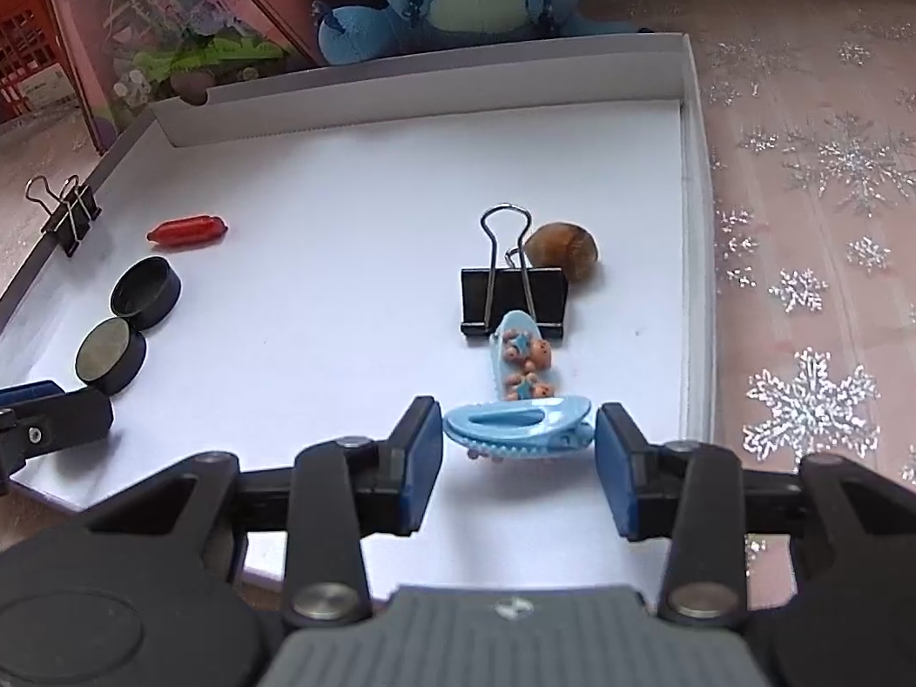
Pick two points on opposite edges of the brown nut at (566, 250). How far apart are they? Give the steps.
Actual size: about 2.4 cm
Edge pixels: (531, 234), (595, 264)
Size in the image = sqrt((595 - 531)^2 + (264 - 234)^2) = 71 px
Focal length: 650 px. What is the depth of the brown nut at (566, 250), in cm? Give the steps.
Depth = focal length * actual size / size in the image = 650 * 2.4 / 71 = 22.0 cm
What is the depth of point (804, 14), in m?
0.311
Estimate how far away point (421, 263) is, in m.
0.244
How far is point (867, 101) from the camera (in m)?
0.258
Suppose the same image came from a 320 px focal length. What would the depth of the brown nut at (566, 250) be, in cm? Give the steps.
Depth = focal length * actual size / size in the image = 320 * 2.4 / 71 = 10.8 cm
